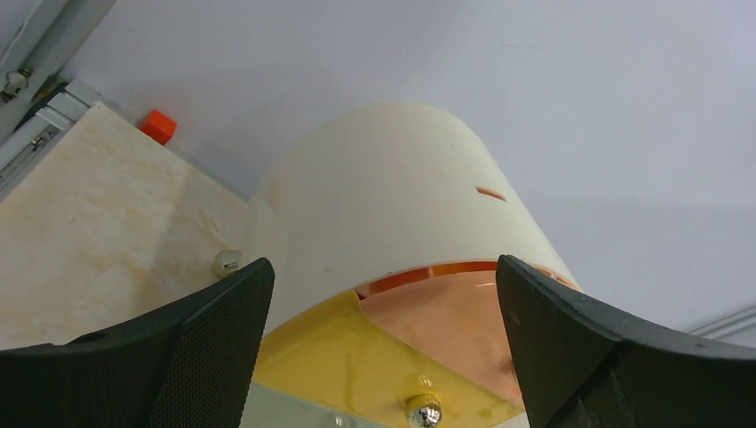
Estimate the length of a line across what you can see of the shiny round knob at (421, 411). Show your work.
Physical size ~ 2.2 cm
Endpoints: (405, 411), (440, 411)
Size in pixels = 440 - 405 = 35 px
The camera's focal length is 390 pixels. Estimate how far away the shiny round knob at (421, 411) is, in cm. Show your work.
Depth = focal length * physical size / size in pixels = 390 * 2.2 / 35 = 24.5 cm
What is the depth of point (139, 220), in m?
0.309
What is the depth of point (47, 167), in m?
0.272
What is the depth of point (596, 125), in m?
0.485
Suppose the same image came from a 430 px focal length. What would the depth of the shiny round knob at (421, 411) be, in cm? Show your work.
Depth = focal length * physical size / size in pixels = 430 * 2.2 / 35 = 27.0 cm
